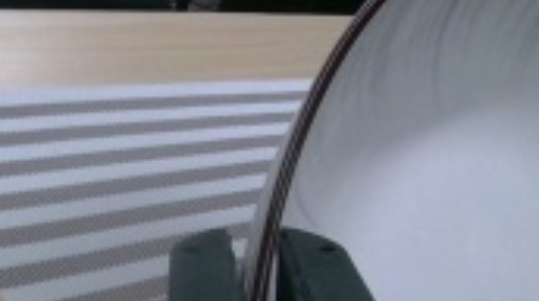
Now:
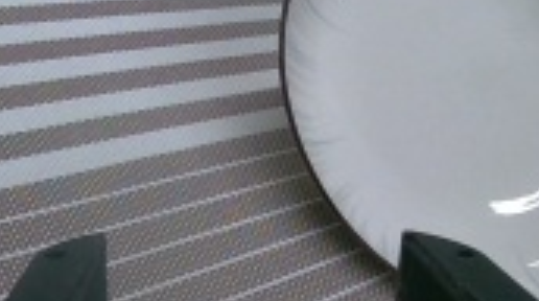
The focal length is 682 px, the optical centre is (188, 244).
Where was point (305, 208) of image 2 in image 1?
out of view
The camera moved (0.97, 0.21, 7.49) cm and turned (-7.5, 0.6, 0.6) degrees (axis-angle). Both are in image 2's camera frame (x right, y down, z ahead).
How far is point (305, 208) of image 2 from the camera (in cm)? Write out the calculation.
Match in image 1: out of view, so can't triangulate
Depth by eye ≈ 25.7 cm
